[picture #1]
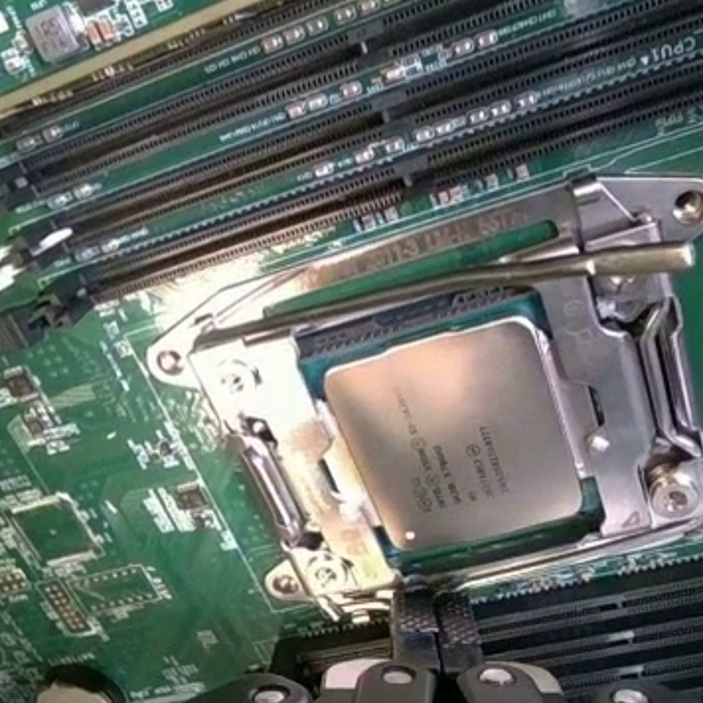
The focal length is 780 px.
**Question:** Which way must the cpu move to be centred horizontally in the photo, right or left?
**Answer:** left

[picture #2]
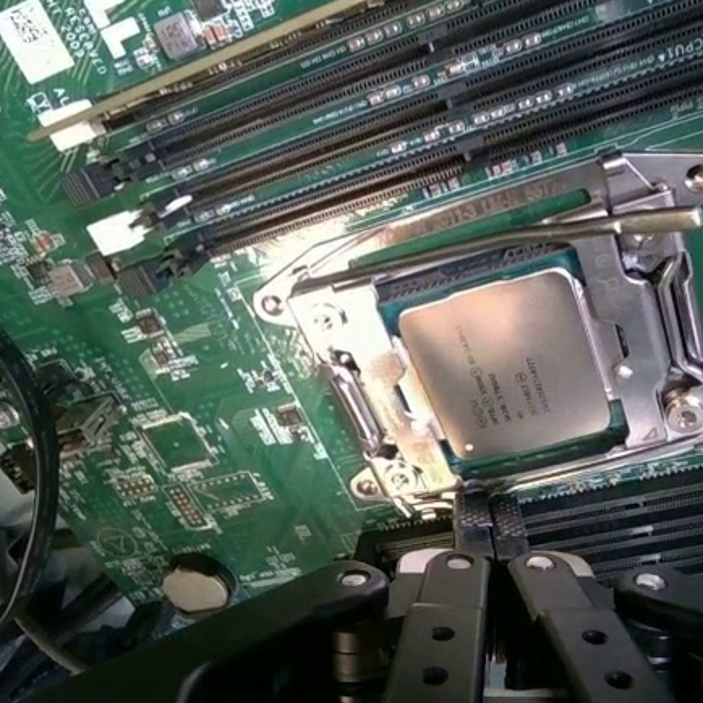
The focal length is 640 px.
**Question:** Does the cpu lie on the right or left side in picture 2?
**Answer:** right

